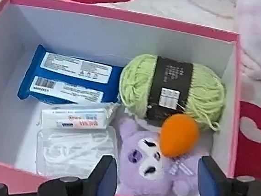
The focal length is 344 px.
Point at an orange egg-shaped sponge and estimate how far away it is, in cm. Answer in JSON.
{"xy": [178, 134], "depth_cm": 35.2}
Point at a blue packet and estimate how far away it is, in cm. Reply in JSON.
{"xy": [67, 78], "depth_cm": 42.2}
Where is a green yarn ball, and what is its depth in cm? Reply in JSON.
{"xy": [173, 87], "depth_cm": 37.2}
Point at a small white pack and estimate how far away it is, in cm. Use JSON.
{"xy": [76, 118], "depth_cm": 36.3}
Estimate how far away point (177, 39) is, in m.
0.394
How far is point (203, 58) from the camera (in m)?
0.410
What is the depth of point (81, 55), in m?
0.452
